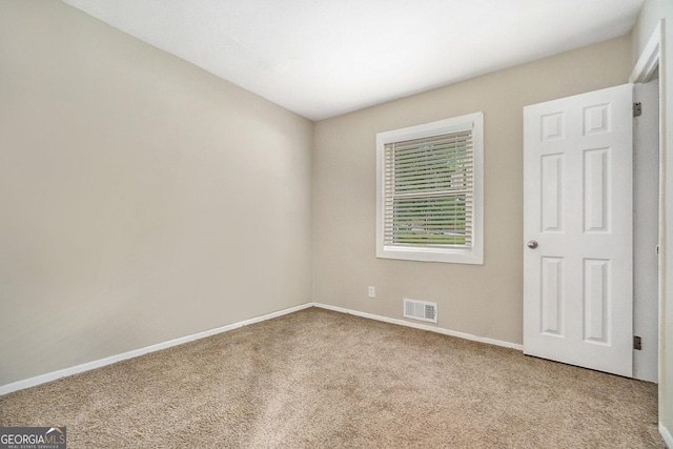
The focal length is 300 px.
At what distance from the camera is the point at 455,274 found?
2.97 metres

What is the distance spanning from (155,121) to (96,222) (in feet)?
3.13

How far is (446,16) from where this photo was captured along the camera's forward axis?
2113 millimetres

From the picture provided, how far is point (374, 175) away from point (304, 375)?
2.33 meters

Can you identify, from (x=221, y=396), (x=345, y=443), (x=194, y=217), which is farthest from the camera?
(x=194, y=217)

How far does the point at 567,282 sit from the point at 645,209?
71cm

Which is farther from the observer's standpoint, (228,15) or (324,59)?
(324,59)

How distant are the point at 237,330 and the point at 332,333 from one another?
0.99 meters

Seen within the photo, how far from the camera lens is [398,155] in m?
3.48

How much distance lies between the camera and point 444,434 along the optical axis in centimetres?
151

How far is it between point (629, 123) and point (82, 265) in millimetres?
4079

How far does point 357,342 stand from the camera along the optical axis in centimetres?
279

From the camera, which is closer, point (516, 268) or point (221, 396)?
point (221, 396)

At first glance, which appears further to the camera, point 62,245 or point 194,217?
point 194,217

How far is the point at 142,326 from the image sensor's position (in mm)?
2441

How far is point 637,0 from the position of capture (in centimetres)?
195

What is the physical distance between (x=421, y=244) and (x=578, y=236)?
1.38 m

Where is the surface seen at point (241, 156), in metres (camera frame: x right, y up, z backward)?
(-1.04, 0.74, -3.22)

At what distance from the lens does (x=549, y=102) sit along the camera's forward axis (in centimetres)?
243

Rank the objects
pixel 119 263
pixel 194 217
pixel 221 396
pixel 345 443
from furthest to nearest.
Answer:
pixel 194 217, pixel 119 263, pixel 221 396, pixel 345 443

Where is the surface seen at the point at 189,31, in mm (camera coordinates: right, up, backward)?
(-1144, 1509, -2305)

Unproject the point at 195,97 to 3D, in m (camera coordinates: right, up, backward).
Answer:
(-1.34, 1.21, -2.80)

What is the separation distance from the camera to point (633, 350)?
6.86ft
